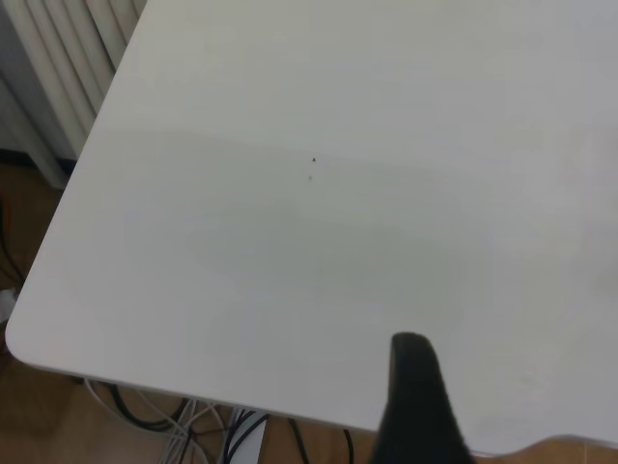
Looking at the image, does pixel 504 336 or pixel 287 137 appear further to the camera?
pixel 287 137

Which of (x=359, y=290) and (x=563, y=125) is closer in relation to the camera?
(x=359, y=290)

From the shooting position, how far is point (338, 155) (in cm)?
57.5

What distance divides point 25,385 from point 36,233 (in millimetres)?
458

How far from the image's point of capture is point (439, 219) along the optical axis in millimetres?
540

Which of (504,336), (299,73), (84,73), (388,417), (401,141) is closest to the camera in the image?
(388,417)

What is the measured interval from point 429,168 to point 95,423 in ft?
3.81

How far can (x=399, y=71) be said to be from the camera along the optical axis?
0.62 metres

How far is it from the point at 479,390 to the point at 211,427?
1.03m

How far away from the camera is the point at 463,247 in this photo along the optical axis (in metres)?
0.53

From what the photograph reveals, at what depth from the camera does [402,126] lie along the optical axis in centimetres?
59.0

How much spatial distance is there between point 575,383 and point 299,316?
0.23 meters

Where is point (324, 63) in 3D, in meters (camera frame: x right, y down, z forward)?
(0.010, -0.186, 0.629)

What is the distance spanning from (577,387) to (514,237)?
13.6cm

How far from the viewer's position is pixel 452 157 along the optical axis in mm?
571

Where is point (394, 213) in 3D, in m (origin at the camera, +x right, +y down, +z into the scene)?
(0.073, -0.024, 0.544)

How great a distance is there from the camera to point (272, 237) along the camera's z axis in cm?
53.5

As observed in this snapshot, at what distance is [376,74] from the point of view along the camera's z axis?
0.62 m

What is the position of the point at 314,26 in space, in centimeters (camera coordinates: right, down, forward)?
(-0.2, -23.3, 65.3)

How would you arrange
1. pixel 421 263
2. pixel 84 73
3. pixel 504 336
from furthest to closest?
pixel 84 73
pixel 421 263
pixel 504 336

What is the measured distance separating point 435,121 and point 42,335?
0.41 metres

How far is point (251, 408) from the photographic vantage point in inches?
18.58

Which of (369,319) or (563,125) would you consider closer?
(369,319)
